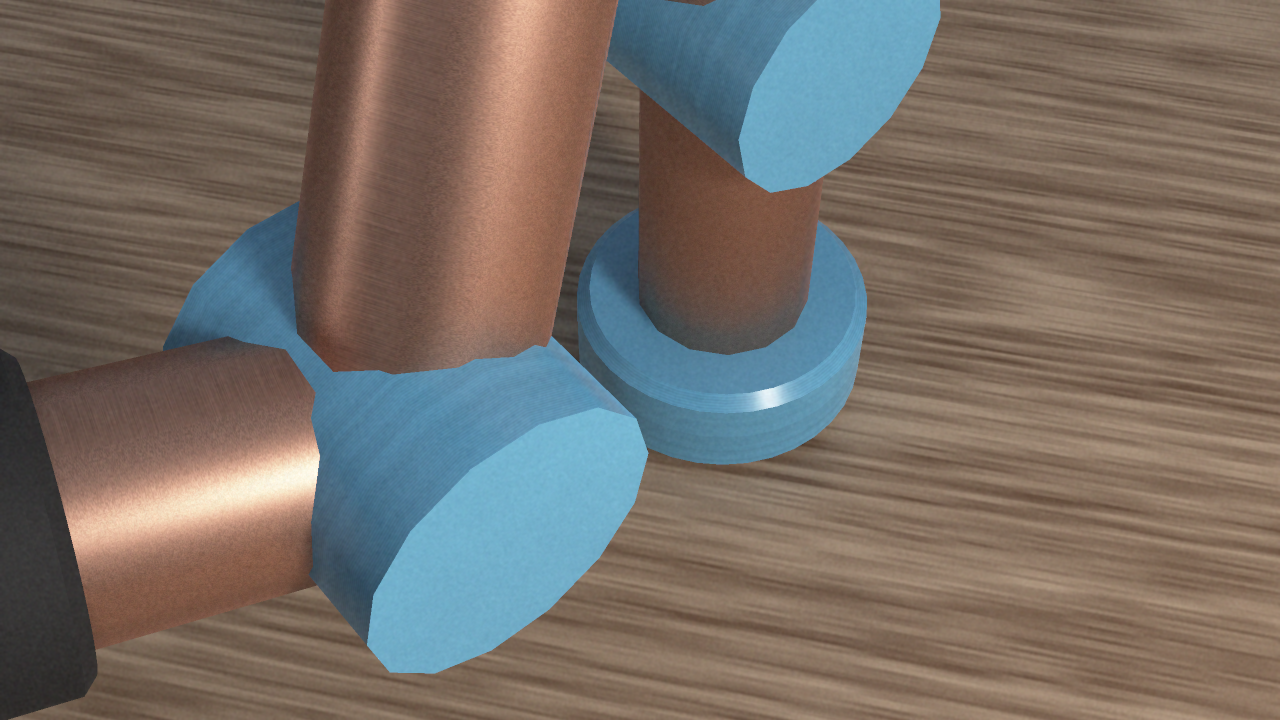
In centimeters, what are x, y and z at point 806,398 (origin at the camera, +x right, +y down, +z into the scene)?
(5.0, 1.1, 51.7)

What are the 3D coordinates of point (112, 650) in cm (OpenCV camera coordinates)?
(-15.1, 8.3, 49.6)

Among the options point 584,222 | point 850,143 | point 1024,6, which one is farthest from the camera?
point 1024,6

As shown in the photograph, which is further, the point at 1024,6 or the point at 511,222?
the point at 1024,6

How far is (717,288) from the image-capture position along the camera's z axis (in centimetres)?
49.5

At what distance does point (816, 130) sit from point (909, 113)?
20.6 cm

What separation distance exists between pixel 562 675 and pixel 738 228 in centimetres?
13.6

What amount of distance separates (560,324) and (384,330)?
0.828ft

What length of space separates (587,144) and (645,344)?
0.199 meters

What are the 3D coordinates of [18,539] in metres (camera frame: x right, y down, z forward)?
(-0.105, 0.030, 0.294)

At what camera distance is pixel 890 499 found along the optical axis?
1.735 ft

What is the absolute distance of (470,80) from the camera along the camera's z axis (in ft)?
0.979

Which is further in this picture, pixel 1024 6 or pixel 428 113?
pixel 1024 6

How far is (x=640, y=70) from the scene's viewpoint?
0.435 metres

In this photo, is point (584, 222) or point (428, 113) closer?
point (428, 113)

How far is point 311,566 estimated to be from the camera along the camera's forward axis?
1.083ft

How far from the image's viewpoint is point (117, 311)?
1.877 ft

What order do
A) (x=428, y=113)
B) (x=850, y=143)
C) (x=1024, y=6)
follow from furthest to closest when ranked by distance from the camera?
(x=1024, y=6) → (x=850, y=143) → (x=428, y=113)

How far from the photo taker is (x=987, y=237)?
59.4 cm

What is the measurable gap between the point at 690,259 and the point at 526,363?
16.6 cm

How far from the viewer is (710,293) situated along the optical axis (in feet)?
1.631

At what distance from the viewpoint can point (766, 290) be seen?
0.498 meters

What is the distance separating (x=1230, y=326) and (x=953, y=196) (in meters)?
0.103
